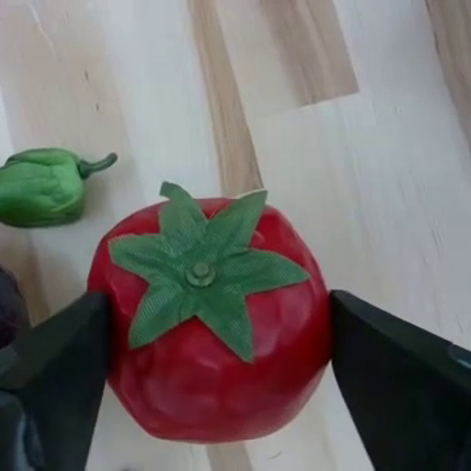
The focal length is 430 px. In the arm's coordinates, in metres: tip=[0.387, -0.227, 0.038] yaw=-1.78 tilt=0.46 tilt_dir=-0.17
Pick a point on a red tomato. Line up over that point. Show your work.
Red tomato: at (199, 397)
Where the gripper would land: (218, 314)
Gap right in the picture: about -0.005 m
Gap up in the picture: about -0.016 m
Picture right, in the arm's axes = (cos(yaw), sin(yaw)) = (cos(-1.78), sin(-1.78)) = (-0.208, -0.978)
Picture up, in the arm's axes = (-sin(yaw), cos(yaw)) = (0.978, -0.208)
Move = gap right * picture right + gap up * picture up = -0.005 * (-0.208, -0.978) + (-0.016) * (0.978, -0.208) = (-0.015, 0.008) m
Goal = tip + move = (0.387, -0.227) + (-0.015, 0.008) = (0.372, -0.219) m
Length of the move = sqrt((-0.015)^2 + 0.008^2) = 0.017 m
Lined up before moving (within 0.02 m)? 0.017 < 0.02, so yes
